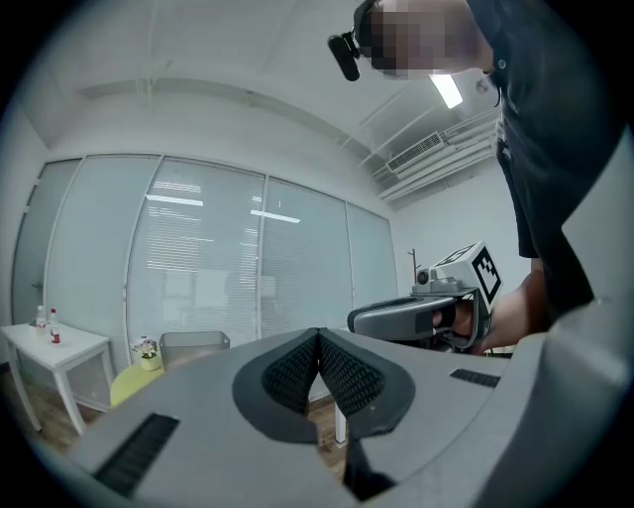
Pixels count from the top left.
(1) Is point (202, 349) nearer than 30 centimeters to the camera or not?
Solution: No
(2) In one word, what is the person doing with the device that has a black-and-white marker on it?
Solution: Holding
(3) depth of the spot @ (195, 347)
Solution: 52.3 centimeters
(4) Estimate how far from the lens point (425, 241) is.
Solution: 205.8 centimeters
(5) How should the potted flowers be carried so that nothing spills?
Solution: Upright, held by the pot
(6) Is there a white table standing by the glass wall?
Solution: Yes, on the left
